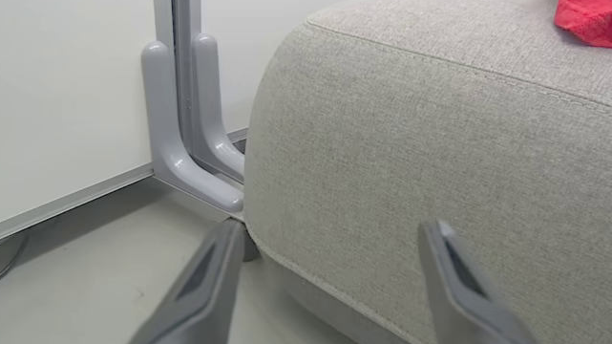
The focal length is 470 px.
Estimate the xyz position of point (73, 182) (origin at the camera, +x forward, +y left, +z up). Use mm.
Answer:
(595, 285, -14)

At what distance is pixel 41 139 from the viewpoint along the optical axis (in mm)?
542

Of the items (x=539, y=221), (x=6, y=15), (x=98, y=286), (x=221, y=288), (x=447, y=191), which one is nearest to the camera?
(x=221, y=288)

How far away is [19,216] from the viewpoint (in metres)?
0.553

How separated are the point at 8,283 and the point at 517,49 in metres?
0.594

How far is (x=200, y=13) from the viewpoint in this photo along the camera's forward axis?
2.142 feet

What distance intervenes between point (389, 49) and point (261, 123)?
0.137 meters

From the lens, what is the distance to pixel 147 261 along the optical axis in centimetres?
60.7

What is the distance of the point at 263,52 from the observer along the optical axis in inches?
30.37

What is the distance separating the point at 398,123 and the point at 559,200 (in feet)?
0.375

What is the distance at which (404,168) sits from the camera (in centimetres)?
32.1

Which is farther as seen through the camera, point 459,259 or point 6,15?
point 6,15

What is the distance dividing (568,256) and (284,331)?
34.6cm

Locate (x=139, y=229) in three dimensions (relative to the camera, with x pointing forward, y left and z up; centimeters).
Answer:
(65.9, 22.7, -8.1)

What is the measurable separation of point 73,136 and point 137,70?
0.112 meters

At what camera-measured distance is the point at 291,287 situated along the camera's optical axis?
472mm

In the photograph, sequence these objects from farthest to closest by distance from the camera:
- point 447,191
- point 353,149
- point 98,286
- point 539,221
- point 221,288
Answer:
point 98,286 → point 353,149 → point 447,191 → point 539,221 → point 221,288

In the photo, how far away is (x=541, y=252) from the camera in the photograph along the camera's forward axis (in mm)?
271

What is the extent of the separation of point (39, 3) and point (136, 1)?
0.112 meters

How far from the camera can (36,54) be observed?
50.7 cm

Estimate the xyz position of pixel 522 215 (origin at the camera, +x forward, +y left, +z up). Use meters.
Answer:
(0.274, -0.133, -0.026)

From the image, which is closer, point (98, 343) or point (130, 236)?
point (98, 343)

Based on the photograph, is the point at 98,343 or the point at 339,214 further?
the point at 98,343
